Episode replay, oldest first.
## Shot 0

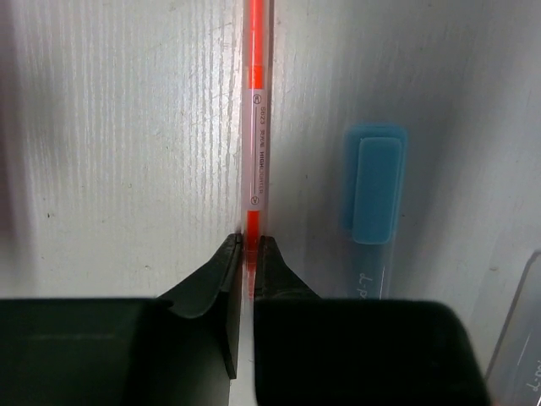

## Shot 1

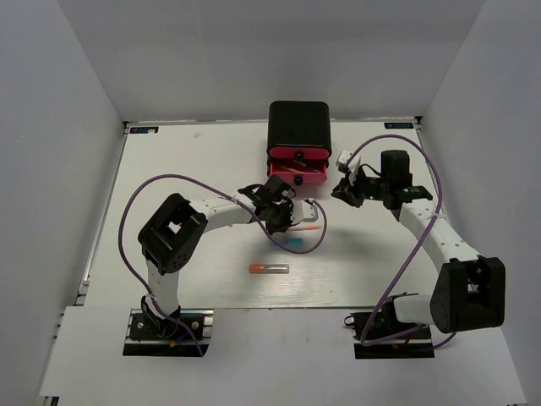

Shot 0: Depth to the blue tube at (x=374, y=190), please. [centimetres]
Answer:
12.4 cm
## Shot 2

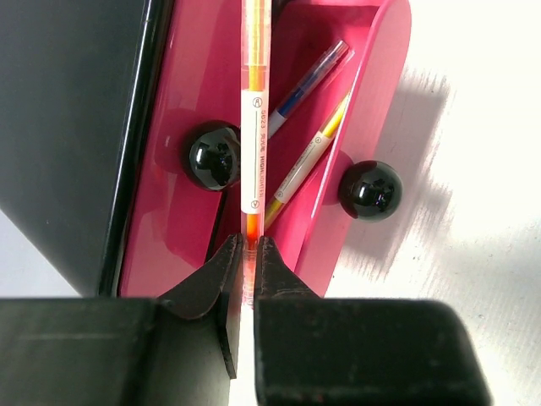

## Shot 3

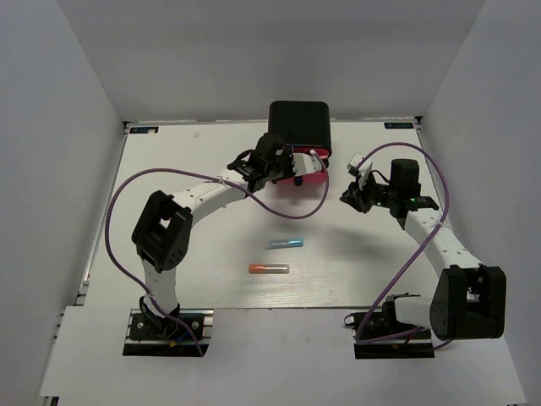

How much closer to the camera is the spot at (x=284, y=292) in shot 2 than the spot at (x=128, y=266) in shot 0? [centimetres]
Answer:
7.9 cm
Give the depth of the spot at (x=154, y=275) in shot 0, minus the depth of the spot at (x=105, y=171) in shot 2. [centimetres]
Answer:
2.8 cm
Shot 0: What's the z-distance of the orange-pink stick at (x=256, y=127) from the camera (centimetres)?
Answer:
13.6 cm
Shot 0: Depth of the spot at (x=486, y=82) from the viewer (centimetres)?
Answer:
12.3 cm
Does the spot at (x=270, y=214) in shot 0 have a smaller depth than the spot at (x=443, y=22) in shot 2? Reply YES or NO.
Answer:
YES
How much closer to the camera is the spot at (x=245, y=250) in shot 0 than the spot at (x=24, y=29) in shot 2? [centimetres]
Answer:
2.5 cm
